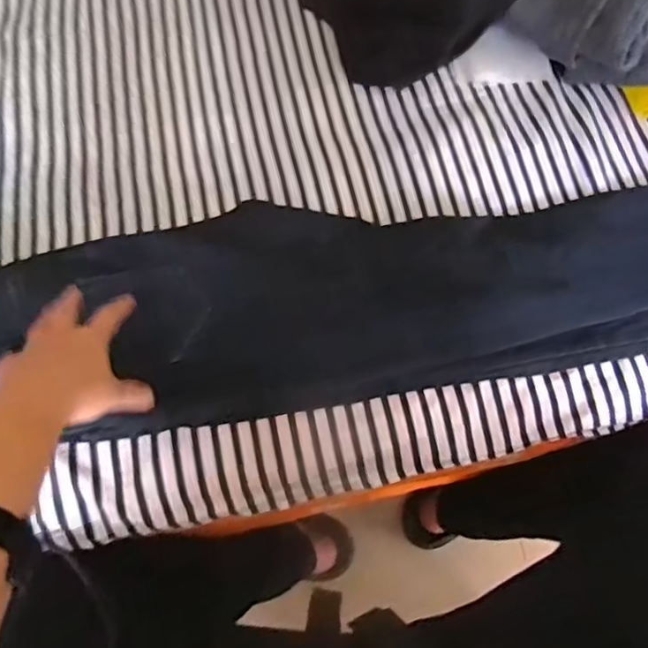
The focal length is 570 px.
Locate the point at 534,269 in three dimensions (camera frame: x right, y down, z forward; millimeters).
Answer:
(244, -67, 635)

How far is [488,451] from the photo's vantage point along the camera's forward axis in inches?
23.80

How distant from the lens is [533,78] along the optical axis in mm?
690

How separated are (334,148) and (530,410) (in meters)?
0.380

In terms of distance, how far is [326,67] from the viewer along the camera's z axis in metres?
0.718

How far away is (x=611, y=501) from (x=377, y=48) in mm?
620

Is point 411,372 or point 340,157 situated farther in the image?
point 340,157

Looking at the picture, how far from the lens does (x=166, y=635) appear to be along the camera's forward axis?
645mm

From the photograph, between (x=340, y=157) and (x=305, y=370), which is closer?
(x=305, y=370)

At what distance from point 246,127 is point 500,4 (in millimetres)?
371

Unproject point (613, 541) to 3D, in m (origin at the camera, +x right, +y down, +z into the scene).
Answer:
(0.308, 0.222, 0.624)

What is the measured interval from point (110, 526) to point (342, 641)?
0.242 metres

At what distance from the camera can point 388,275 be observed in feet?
2.089

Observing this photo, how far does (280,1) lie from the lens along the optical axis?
74.4 centimetres

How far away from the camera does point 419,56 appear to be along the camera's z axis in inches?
28.01

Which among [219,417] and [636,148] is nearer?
[219,417]

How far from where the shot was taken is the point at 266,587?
79.8 cm

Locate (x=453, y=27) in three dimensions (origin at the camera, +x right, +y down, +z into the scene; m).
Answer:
(0.170, -0.389, 0.677)

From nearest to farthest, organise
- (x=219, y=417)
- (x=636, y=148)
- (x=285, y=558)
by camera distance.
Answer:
(x=219, y=417) → (x=636, y=148) → (x=285, y=558)

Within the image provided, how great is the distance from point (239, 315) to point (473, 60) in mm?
454

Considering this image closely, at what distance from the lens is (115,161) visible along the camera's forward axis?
0.705 meters

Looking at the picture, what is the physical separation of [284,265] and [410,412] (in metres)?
0.212

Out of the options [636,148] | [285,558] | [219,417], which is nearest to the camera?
[219,417]
